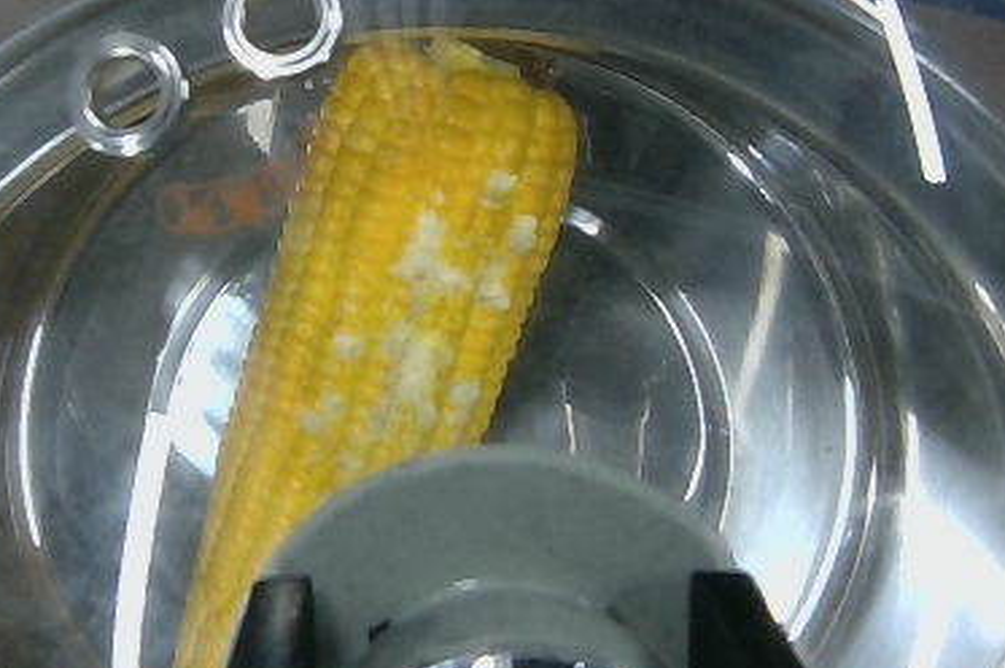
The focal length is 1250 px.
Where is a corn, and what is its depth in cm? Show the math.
Location: (429, 203)
Opposite edges: (250, 353), (482, 433)
Size in pixels = √((482 − 250)² + (433 − 353)²) = 245 px
Real size ≈ 4.9 cm
Depth = focal length × real size ÷ size in pixels = 1250 × 4.9 ÷ 245 = 25.0 cm
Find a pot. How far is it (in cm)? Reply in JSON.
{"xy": [1003, 367], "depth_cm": 22.4}
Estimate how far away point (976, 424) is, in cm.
23.6
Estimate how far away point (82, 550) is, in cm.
27.1
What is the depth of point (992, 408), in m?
0.231
